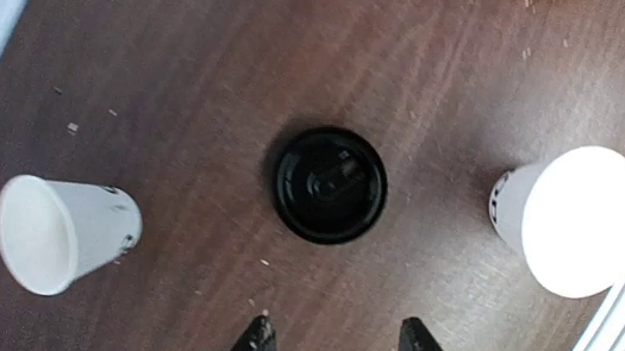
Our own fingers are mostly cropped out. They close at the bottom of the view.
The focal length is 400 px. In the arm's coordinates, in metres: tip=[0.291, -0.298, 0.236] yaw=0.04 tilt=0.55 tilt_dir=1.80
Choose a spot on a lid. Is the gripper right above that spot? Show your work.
Lid: at (329, 181)
Where the gripper would land: (367, 229)
Error right in the image ≈ -0.031 m
Error up in the image ≈ 0.036 m
Image right, in the arm's axes = (cos(yaw), sin(yaw)) = (cos(0.04), sin(0.04)) = (0.999, 0.040)
Image up, in the arm's axes = (-sin(yaw), cos(yaw)) = (-0.040, 0.999)
Move = error right × image right + error up × image up = -0.031 × (0.999, 0.040) + 0.036 × (-0.040, 0.999) = (-0.032, 0.035) m
New position = tip + move = (0.291, -0.298) + (-0.032, 0.035) = (0.259, -0.263) m
Length of the move = √((-0.032)² + 0.035²) = 0.047 m
Lined up (within 0.02 m)? 0.047 ≥ 0.02, so no
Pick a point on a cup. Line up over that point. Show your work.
Cup: at (569, 212)
Where the gripper would land: (367, 229)
Error right in the image ≈ 0.120 m
Error up in the image ≈ 0.018 m
Image right, in the arm's axes = (cos(yaw), sin(yaw)) = (cos(0.04), sin(0.04)) = (0.999, 0.040)
Image up, in the arm's axes = (-sin(yaw), cos(yaw)) = (-0.040, 0.999)
Move = error right × image right + error up × image up = 0.120 × (0.999, 0.040) + 0.018 × (-0.040, 0.999) = (0.119, 0.023) m
New position = tip + move = (0.291, -0.298) + (0.119, 0.023) = (0.410, -0.275) m
Length of the move = √(0.119² + 0.023²) = 0.121 m
Lined up already (within 0.02 m)? 0.121 ≥ 0.02, so no
